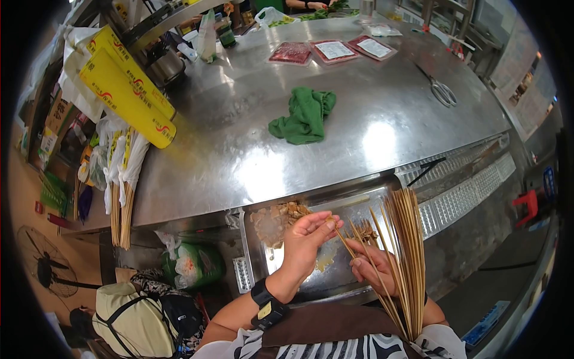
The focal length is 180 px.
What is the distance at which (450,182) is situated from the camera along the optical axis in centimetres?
104.2

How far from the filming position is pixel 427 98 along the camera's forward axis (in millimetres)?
397

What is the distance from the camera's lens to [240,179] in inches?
15.07

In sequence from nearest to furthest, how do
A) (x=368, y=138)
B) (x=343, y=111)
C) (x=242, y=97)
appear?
1. (x=368, y=138)
2. (x=343, y=111)
3. (x=242, y=97)

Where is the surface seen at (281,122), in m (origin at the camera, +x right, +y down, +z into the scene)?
(-0.015, -0.106, 0.375)

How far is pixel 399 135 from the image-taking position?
14.15 inches

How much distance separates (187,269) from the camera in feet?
2.508

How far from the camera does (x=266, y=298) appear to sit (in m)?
0.257

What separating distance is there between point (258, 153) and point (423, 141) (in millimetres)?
390

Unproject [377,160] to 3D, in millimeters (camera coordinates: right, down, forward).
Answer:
(182, -26, 345)

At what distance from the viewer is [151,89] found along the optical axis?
401 mm

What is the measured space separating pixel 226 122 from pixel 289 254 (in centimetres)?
35.5

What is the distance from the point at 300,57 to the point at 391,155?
0.419 metres

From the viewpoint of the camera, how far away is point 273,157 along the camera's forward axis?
0.389 metres

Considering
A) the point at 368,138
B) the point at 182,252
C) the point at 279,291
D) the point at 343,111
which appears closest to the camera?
the point at 279,291

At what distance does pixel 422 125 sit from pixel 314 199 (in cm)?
34.0

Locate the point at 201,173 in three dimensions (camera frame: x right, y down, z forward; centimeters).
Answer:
(-20.9, -0.1, 40.5)

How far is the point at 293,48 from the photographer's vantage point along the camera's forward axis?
0.532 m

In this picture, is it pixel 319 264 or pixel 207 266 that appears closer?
pixel 319 264

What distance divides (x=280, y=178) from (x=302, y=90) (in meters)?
0.194

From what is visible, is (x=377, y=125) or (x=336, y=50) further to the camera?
(x=336, y=50)

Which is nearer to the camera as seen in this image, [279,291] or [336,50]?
[279,291]

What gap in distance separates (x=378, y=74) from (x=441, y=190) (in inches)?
47.30
